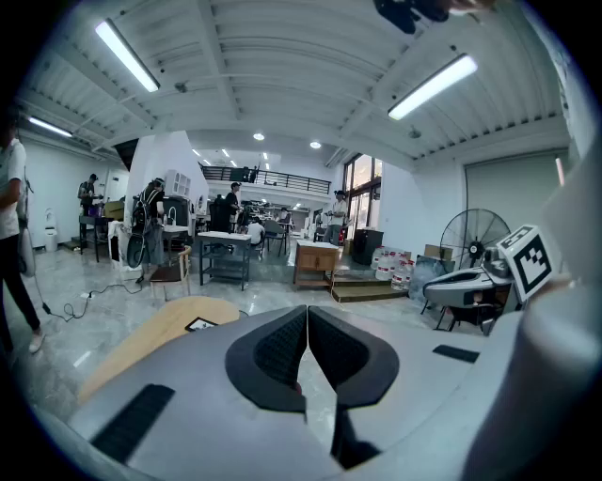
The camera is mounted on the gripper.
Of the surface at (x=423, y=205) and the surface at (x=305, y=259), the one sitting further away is the surface at (x=423, y=205).
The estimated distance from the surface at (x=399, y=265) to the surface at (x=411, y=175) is 2.24 m.
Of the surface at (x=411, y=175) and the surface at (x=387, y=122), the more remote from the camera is the surface at (x=411, y=175).
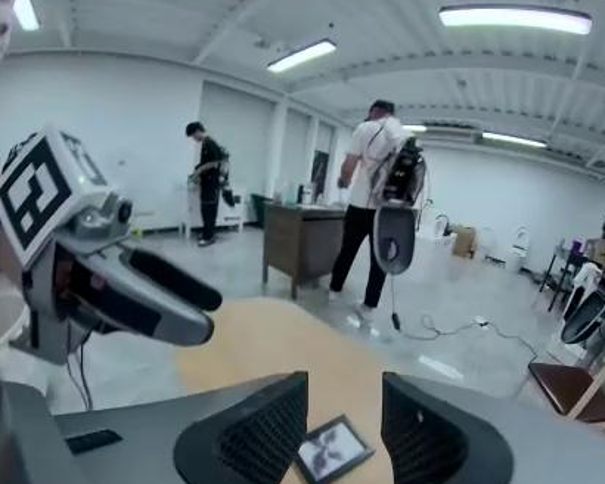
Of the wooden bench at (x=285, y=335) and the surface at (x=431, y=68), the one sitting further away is the surface at (x=431, y=68).
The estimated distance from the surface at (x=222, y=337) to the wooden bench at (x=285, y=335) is 0.21 m.
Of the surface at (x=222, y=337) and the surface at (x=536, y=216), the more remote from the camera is the surface at (x=536, y=216).
